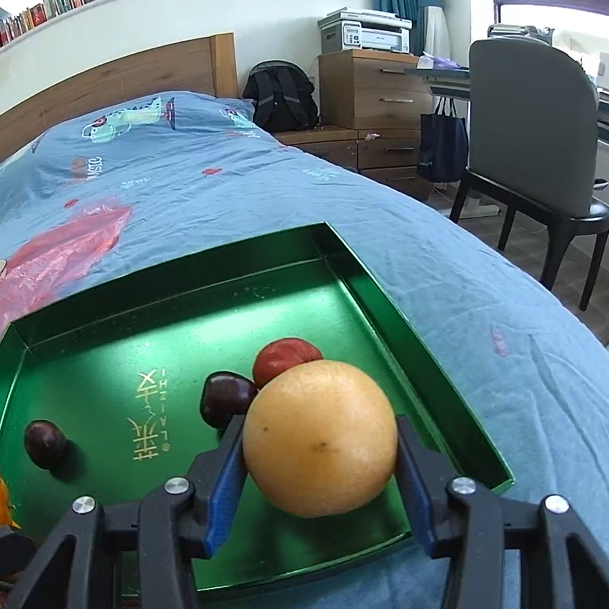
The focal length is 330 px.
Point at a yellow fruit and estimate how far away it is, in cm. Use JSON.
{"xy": [318, 437], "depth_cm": 8.5}
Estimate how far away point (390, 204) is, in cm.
35.2
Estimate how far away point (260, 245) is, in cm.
24.4
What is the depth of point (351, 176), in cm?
47.3
